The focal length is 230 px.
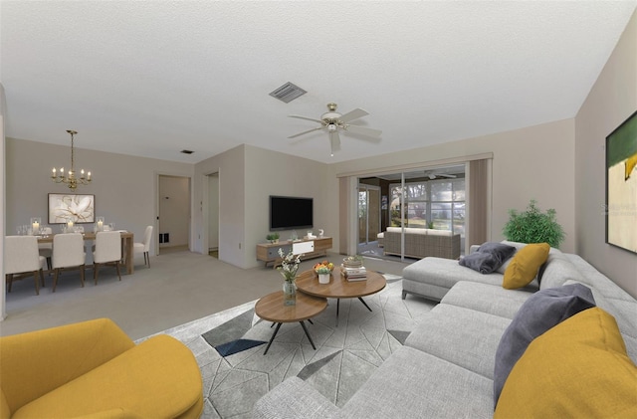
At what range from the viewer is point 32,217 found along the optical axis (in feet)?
15.0

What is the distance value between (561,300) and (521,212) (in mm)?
3742

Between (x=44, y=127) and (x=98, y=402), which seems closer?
(x=98, y=402)

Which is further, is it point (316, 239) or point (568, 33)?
point (316, 239)

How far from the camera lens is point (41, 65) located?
213 centimetres

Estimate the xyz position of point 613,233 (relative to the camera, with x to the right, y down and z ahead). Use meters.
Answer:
(2.37, 0.19, 1.88)

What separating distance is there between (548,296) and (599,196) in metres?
2.13

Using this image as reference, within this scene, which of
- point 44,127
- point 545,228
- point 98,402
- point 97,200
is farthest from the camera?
point 97,200

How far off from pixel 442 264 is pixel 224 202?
14.7 ft

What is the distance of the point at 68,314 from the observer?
8.81 feet

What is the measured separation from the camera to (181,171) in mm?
6508

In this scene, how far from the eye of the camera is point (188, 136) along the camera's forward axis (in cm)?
430

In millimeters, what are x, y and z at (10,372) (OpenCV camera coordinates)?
(-1327, 703, 1011)

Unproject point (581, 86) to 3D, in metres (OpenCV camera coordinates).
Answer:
(2.78, -1.30, 2.47)

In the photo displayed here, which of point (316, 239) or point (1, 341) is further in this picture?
point (316, 239)

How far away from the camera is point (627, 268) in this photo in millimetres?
1694

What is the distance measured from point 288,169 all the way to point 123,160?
3.91 m

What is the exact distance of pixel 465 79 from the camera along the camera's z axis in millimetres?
2350

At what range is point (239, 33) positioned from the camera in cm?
175

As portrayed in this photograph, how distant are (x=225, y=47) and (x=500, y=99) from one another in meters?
3.05

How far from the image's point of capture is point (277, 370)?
1.74m

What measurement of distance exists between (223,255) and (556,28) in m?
5.87

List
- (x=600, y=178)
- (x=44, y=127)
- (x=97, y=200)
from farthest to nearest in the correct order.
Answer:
(x=97, y=200) → (x=44, y=127) → (x=600, y=178)
